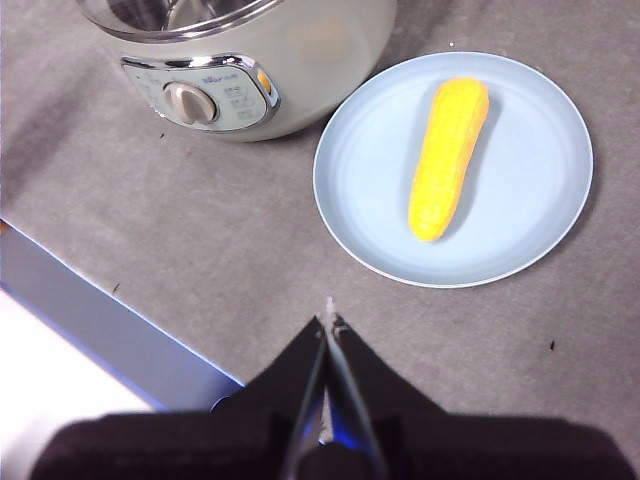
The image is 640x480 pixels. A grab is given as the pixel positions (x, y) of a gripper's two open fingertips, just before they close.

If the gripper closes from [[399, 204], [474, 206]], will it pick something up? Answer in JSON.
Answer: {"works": true}

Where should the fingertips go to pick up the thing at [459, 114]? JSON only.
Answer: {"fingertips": [[409, 163], [483, 172]]}

